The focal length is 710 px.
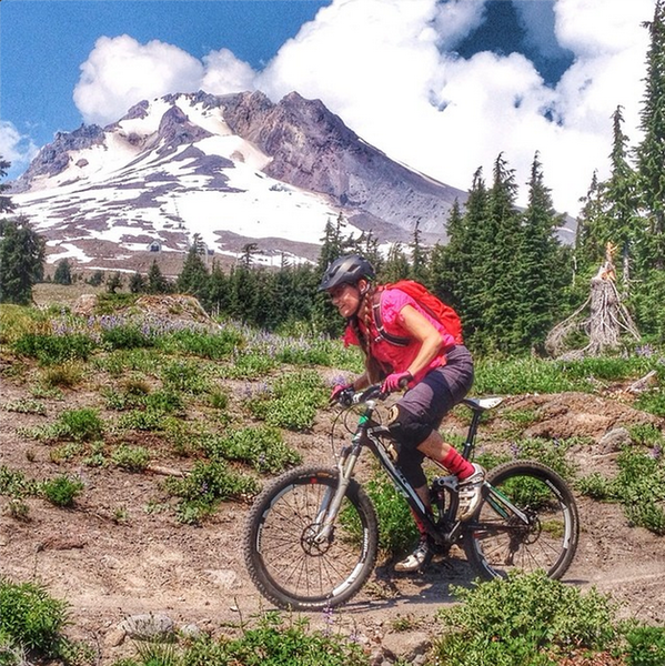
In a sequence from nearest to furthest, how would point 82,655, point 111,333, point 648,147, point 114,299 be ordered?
point 82,655
point 111,333
point 114,299
point 648,147

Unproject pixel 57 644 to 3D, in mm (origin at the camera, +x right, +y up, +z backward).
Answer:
(-1718, -1944, -4441)

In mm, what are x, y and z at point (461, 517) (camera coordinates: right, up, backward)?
(1108, -1591, -6125)

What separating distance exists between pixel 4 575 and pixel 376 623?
2.98 metres

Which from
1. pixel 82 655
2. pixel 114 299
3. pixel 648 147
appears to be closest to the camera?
pixel 82 655

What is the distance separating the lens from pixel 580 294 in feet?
192

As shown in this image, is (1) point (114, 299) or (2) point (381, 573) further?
(1) point (114, 299)

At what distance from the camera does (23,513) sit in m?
6.66

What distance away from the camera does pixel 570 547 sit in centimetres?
664

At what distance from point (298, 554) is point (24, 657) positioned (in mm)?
2275

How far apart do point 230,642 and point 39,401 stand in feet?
20.6

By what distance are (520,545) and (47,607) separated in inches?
162

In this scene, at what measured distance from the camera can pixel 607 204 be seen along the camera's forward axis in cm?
5541

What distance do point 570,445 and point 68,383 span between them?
7.29 m

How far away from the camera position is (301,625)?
4.62 m

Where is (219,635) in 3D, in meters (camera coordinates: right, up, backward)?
(-0.78, -2.07, -4.88)

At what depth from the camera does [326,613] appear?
17.4ft

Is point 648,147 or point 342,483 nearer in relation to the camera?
point 342,483

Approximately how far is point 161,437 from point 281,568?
3.81 metres

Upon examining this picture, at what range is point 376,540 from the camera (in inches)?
234

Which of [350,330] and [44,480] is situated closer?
[350,330]

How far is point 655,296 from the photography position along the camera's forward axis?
4172 centimetres

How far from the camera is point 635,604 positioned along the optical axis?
19.5ft
